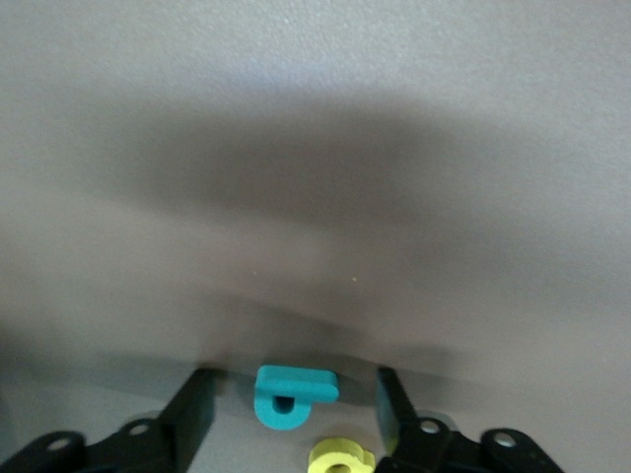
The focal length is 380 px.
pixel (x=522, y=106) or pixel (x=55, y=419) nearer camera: Pixel (x=522, y=106).
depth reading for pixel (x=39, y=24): 105 millimetres.
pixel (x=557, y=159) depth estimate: 118 millimetres.
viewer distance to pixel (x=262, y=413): 147 millimetres.
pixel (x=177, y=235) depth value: 127 millimetres.
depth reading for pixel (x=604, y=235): 127 millimetres.
